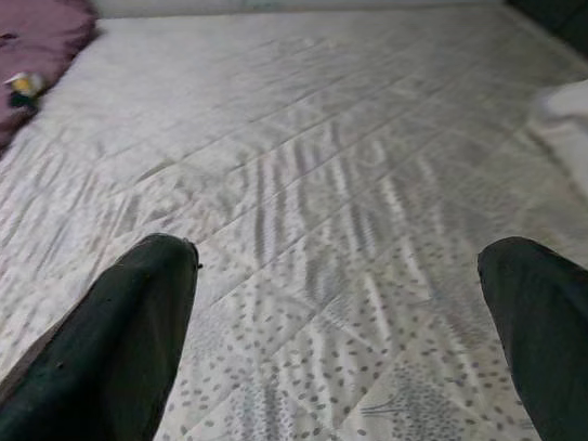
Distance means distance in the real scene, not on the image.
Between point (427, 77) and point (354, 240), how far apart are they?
54.6 centimetres

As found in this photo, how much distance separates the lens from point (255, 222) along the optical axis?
0.621m

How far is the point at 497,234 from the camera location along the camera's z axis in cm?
59.3

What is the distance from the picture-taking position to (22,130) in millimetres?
833

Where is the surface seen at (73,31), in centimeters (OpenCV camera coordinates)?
(-54.2, -46.3, 110.1)

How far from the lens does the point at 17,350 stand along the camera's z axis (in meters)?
0.480

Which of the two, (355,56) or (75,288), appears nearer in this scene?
(75,288)

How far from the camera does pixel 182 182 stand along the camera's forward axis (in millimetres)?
696

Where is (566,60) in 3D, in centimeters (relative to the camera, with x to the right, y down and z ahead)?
(63.5, -37.2, 101.1)

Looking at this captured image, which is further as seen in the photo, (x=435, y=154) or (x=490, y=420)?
(x=435, y=154)

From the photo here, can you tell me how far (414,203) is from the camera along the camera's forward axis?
0.645m

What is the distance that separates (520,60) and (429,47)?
21.3 centimetres

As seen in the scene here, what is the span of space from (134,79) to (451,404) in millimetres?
898

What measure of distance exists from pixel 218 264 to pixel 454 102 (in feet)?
1.972

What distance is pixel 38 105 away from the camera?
2.954 ft

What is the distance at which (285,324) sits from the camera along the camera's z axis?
0.492 meters

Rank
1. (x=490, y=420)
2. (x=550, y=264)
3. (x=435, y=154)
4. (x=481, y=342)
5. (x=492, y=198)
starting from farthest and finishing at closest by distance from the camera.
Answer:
(x=435, y=154) > (x=492, y=198) > (x=481, y=342) > (x=490, y=420) > (x=550, y=264)

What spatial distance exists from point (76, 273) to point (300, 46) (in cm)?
80.4

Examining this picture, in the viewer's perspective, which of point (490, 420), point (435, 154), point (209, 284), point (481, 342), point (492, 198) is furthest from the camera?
point (435, 154)

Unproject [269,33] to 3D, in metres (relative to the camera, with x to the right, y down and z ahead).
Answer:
(-0.066, -0.499, 1.183)

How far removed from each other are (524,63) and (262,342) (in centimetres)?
91.8

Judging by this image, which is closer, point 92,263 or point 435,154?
point 92,263

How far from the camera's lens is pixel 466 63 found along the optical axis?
101.3cm
